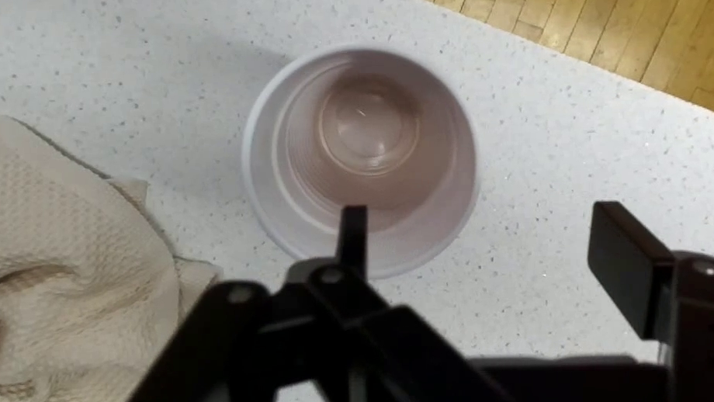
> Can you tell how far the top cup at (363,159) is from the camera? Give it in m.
0.345 m
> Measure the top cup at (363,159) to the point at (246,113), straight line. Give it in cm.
7.7 cm
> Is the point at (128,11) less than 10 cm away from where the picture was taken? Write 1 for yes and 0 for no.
0
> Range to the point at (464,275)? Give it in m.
0.371 m
